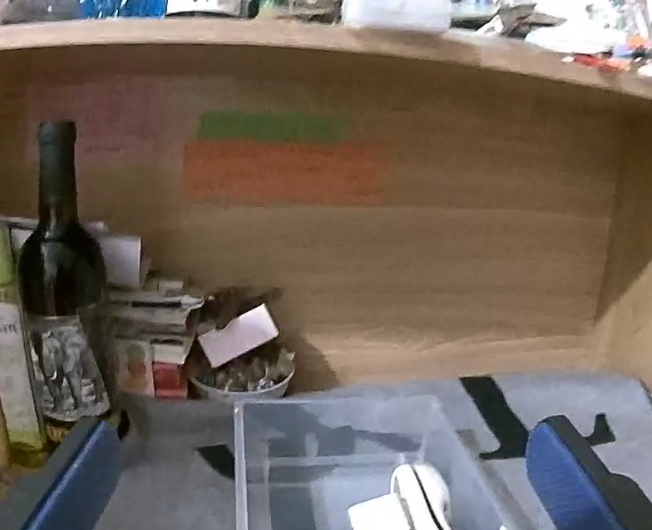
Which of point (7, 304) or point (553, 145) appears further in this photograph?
point (553, 145)

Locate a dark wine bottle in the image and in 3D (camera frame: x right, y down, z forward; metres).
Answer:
(59, 274), at (-0.186, 0.005, 0.323)

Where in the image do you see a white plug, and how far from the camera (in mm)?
(379, 519), 310 mm

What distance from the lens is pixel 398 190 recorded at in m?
0.540

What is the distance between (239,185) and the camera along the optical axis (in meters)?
0.513

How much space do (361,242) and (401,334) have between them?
12.0 centimetres

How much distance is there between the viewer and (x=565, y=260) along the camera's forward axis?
595 mm

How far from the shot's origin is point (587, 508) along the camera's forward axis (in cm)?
7.8

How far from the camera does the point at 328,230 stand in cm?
54.0

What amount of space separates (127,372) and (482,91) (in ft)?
1.445

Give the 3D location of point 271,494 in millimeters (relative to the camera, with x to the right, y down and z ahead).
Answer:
(-43, 181, 375)

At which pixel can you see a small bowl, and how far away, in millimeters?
[242, 382], 466 millimeters

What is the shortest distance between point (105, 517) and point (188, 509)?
65 millimetres

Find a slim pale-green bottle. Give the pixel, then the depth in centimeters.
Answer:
(5, 340), 34.7 centimeters

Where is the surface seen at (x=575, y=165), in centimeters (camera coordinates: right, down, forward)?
(30.4, -12.2, 56.3)

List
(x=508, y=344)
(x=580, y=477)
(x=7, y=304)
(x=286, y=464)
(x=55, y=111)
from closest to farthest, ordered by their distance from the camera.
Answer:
1. (x=580, y=477)
2. (x=7, y=304)
3. (x=286, y=464)
4. (x=55, y=111)
5. (x=508, y=344)

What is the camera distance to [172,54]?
12.71 inches

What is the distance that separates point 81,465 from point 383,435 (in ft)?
1.135

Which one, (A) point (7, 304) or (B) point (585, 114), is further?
(B) point (585, 114)

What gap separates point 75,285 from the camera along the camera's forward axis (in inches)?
13.02

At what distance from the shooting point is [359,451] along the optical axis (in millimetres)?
404
